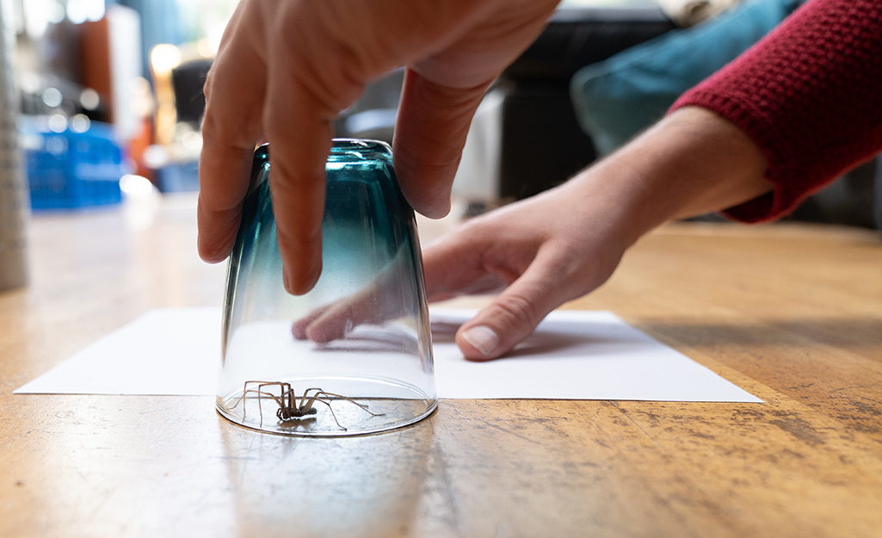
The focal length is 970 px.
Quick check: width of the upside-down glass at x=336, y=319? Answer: 71 mm
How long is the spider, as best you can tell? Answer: 48 mm
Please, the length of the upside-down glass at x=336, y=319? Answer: 104 mm
